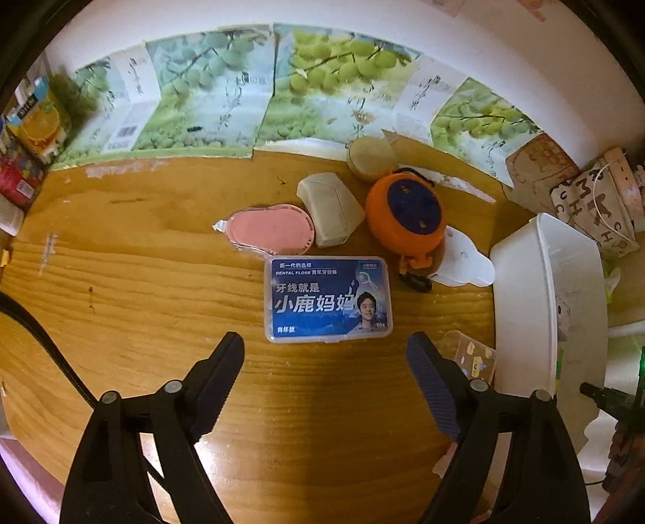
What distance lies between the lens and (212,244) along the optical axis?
0.641 ft

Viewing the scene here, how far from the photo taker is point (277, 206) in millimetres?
196

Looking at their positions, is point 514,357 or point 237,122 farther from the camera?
point 237,122

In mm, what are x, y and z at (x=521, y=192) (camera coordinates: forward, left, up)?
(294, -323, 126)

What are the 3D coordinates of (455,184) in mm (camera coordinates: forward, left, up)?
(263, -164, 106)

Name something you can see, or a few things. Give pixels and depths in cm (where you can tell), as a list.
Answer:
- clear dental floss box [329, 300]
- white bin [524, 306]: 18.0 cm
- pink flat pack [268, 230]: 18.9 cm
- round beige tin [370, 157]: 22.4 cm
- orange cable reel [407, 218]
- small clear stickered box [476, 355]

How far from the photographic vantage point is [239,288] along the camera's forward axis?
19.1 cm

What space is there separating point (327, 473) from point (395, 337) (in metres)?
0.139

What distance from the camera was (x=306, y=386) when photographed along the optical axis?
18.1 centimetres

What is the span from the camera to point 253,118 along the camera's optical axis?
23.3 centimetres

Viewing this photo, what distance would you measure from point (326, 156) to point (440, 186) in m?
0.137

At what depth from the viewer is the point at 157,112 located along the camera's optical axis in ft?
0.711

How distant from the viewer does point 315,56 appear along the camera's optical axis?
0.637 ft

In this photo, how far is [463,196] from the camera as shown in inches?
10.27

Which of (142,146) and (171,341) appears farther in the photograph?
(142,146)

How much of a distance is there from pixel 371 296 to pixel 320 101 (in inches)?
9.66

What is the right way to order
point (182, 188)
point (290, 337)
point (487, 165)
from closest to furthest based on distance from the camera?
point (290, 337) → point (182, 188) → point (487, 165)

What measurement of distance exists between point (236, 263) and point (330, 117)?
0.655 feet
